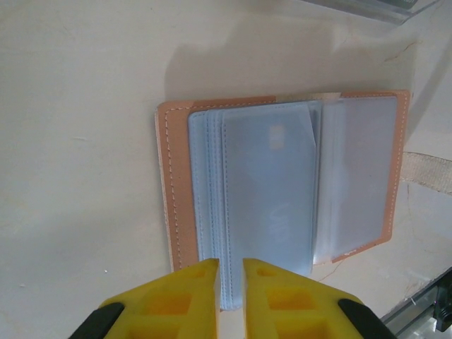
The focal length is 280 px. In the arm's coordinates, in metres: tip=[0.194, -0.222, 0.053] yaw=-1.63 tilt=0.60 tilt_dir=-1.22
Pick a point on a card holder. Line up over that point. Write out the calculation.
Card holder: at (176, 185)
Going straight down, the gripper lands at: (191, 236)
Error right in the picture ~ -0.005 m
Error up in the picture ~ 0.024 m
Picture right, in the arm's axes = (cos(yaw), sin(yaw)) = (cos(-1.63), sin(-1.63)) = (-0.059, -0.998)
Picture up, in the arm's axes = (-sin(yaw), cos(yaw)) = (0.998, -0.059)
Move = error right * picture right + error up * picture up = -0.005 * (-0.059, -0.998) + 0.024 * (0.998, -0.059) = (0.024, 0.004) m
Goal = tip + move = (0.194, -0.222) + (0.024, 0.004) = (0.218, -0.218) m
Distance to move = sqrt(0.024**2 + 0.004**2) = 0.024 m
Lined up already (within 0.02 m)? 0.024 >= 0.02, so no
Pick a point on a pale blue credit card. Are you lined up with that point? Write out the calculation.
Pale blue credit card: at (272, 191)
Going straight down, the gripper lands at: (191, 236)
Error right in the picture ~ 0.037 m
Error up in the picture ~ 0.017 m
Picture right, in the arm's axes = (cos(yaw), sin(yaw)) = (cos(-1.63), sin(-1.63)) = (-0.059, -0.998)
Picture up, in the arm's axes = (-sin(yaw), cos(yaw)) = (0.998, -0.059)
Move = error right * picture right + error up * picture up = 0.037 * (-0.059, -0.998) + 0.017 * (0.998, -0.059) = (0.015, -0.038) m
Goal = tip + move = (0.194, -0.222) + (0.015, -0.038) = (0.209, -0.260) m
Distance to move = sqrt(0.015**2 + (-0.038)**2) = 0.041 m
Lined up (within 0.02 m)? 0.041 >= 0.02, so no
